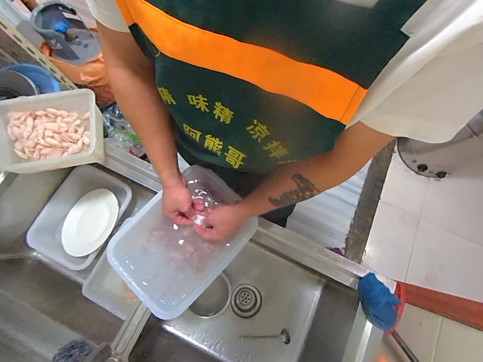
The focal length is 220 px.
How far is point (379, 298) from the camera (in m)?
0.553
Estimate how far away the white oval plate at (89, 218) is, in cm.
81.3
